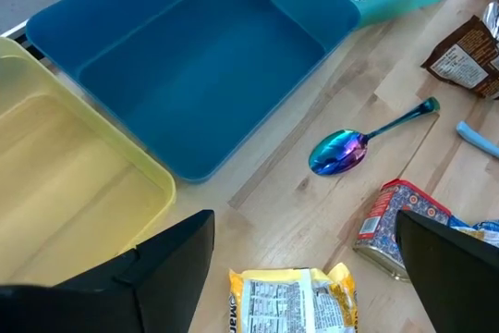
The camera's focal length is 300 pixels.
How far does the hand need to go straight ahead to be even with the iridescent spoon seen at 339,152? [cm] 21.0 cm forward.
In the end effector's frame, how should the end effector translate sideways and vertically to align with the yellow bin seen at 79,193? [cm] Aligning the claw with the yellow bin seen at 79,193 in gripper coordinates takes 19.0 cm to the left and 5.5 cm down.
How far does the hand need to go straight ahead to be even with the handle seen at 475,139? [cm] 27.5 cm forward.
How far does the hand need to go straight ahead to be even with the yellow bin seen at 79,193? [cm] 14.4 cm forward.
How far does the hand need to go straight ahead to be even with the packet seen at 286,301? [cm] 10.3 cm forward.
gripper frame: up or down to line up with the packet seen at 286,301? For pointing at the packet seen at 286,301, the required vertical shift in the end effector's frame is down.
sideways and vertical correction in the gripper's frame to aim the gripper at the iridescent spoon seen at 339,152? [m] Shift 0.053 m to the right and 0.036 m down.
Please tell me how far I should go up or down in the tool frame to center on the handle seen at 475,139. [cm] The up/down move of the end effector in its own frame that lines it up with the handle seen at 475,139 is 3.8 cm down.
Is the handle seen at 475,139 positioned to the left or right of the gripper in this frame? The answer is right.
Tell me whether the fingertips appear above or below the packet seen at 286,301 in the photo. In the photo, the fingertips are above the packet seen at 286,301.
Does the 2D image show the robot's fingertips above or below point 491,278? The robot's fingertips appear above point 491,278 in the 2D image.
